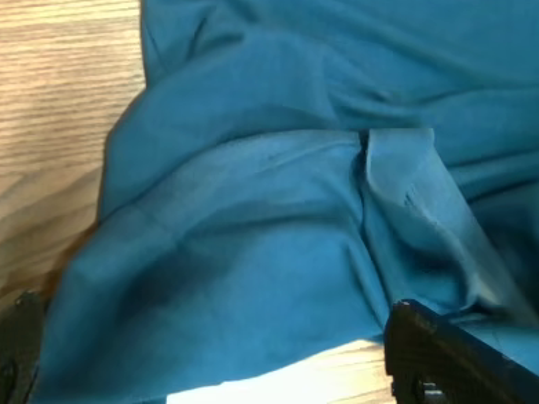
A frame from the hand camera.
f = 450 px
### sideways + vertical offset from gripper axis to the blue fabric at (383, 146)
The alignment correction needed for the blue fabric at (383, 146) in gripper coordinates is 10.1cm right and 4.2cm down.

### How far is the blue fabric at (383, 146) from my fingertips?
The fingertips are 20.9cm from the blue fabric at (383, 146).

